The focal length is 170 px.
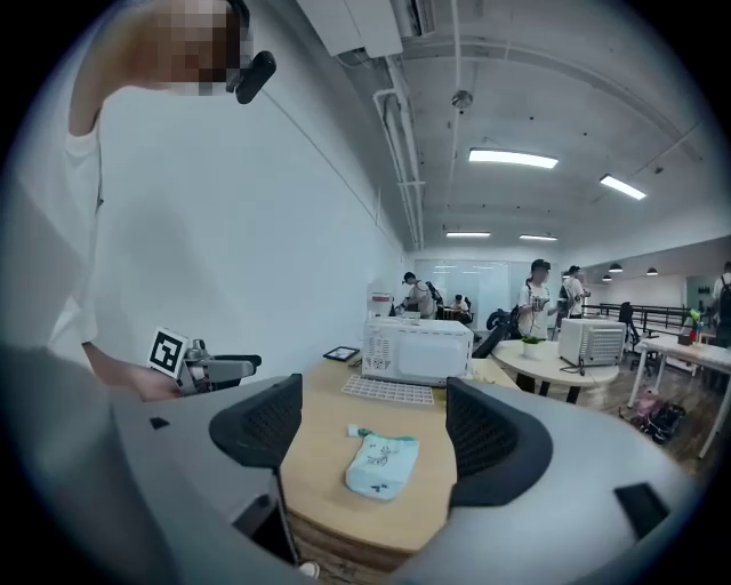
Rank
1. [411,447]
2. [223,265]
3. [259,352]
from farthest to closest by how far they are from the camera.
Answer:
[259,352], [223,265], [411,447]

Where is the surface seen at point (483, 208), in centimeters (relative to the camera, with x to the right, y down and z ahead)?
(335.7, -245.7, 419.1)

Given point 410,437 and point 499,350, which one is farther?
point 499,350

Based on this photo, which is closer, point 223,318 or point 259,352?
point 223,318

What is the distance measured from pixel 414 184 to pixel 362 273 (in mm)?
1563

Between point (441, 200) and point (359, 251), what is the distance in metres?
3.745

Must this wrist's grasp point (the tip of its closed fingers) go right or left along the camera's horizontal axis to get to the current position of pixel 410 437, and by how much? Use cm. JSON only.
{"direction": "right", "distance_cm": 12.0}

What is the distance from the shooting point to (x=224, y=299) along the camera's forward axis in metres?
0.539

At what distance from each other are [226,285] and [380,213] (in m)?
2.540

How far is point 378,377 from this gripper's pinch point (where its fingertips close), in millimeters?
703

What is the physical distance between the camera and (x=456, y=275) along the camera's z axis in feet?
16.652

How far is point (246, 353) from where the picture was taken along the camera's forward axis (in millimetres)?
622

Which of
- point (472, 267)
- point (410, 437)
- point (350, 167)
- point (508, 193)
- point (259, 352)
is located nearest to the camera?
point (410, 437)

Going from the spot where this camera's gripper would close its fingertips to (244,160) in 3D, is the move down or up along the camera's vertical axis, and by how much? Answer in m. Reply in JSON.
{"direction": "up", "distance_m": 0.618}

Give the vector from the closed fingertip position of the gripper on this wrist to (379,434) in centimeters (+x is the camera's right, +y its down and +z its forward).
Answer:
(3.9, 34.8, 30.0)

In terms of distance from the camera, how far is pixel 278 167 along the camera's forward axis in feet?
2.349

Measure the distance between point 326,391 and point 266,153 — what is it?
112.1 centimetres

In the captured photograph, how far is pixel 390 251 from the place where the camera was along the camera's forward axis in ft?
10.938

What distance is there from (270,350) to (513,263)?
647.2cm

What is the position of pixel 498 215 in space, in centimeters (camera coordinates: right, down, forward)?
(394.9, -235.3, 425.5)

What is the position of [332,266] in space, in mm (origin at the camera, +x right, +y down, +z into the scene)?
(-274, -202, 1312)

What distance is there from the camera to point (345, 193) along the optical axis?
1.458m

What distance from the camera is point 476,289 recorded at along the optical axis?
4893 mm

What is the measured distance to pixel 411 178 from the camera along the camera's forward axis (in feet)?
7.250

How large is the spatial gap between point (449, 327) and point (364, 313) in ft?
4.592

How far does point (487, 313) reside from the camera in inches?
188.85

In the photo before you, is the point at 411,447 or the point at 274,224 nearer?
the point at 411,447
